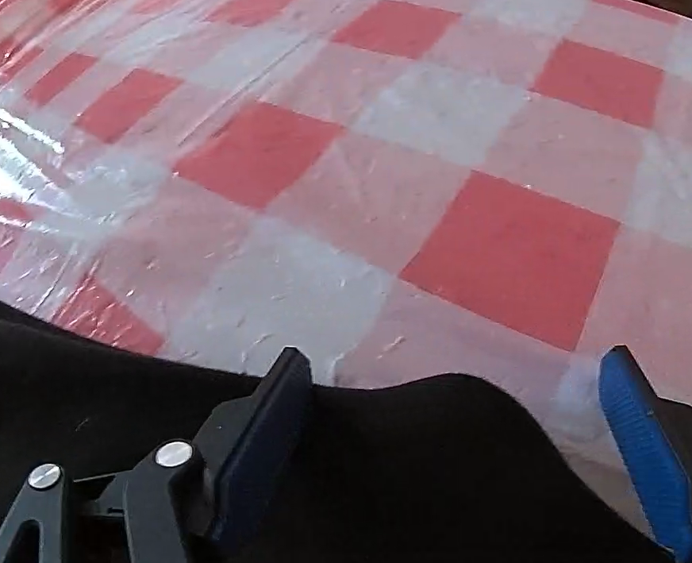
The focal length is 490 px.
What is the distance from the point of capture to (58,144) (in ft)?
0.789

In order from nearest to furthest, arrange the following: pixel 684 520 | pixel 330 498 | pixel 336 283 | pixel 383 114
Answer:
pixel 684 520 → pixel 330 498 → pixel 336 283 → pixel 383 114

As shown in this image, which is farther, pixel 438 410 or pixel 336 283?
pixel 336 283

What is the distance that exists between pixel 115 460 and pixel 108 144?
166mm

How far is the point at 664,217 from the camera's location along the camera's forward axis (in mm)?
141

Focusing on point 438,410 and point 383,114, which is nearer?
point 438,410

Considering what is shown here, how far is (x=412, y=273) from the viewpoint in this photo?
149 millimetres

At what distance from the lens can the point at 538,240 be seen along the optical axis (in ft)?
0.481

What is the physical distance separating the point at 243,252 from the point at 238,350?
1.44 inches

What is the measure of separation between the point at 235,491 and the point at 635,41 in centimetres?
25.8

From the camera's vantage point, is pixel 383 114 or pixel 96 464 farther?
pixel 383 114

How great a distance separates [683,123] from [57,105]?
0.356 m

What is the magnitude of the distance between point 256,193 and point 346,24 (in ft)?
0.416

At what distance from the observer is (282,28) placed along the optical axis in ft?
0.836

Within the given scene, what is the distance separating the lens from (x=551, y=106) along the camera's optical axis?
18.0cm

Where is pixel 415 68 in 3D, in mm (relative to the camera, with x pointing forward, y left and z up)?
(209, -29, 97)

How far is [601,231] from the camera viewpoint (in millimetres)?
143

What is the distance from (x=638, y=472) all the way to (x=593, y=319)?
0.185ft

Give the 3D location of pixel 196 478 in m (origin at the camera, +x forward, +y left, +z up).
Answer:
(0.076, 0.027, -0.033)

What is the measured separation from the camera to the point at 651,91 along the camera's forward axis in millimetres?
176

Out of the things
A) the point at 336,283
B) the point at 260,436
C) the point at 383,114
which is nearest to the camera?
the point at 260,436

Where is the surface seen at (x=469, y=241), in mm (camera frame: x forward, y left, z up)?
(151, -39, 12)

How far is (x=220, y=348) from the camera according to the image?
0.147 m
